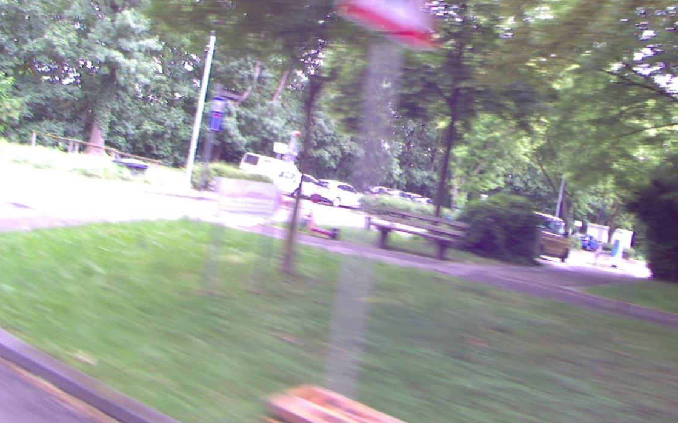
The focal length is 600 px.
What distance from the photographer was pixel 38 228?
8951 mm

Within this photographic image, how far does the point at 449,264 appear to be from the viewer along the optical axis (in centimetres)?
1234

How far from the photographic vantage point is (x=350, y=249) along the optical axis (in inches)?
486

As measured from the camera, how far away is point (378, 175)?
200ft

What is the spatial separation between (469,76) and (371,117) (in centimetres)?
339

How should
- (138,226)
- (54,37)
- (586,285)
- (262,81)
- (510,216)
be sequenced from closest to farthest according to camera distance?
(138,226)
(586,285)
(510,216)
(54,37)
(262,81)

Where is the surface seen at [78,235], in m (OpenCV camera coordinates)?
(-3.50, 0.30, 8.34)

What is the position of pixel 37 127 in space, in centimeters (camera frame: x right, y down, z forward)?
(-1463, -399, 2992)

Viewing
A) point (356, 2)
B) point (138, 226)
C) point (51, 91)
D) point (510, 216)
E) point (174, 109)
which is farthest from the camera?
point (174, 109)

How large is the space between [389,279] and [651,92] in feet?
57.5

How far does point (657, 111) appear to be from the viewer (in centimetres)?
1982

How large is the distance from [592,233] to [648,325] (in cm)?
5704

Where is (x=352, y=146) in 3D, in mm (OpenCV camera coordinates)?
(1261, -5763, 54505)

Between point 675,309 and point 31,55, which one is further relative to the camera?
point 31,55

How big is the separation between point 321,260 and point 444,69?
7.08 metres

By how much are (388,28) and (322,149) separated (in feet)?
163

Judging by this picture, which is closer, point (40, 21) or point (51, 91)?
point (51, 91)

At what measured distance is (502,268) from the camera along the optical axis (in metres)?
14.0

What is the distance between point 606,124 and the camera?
19.9m

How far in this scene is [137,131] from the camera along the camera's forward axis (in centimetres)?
3450

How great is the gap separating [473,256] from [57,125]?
23888mm

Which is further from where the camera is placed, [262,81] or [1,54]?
[262,81]

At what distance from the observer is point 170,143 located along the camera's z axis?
117 ft
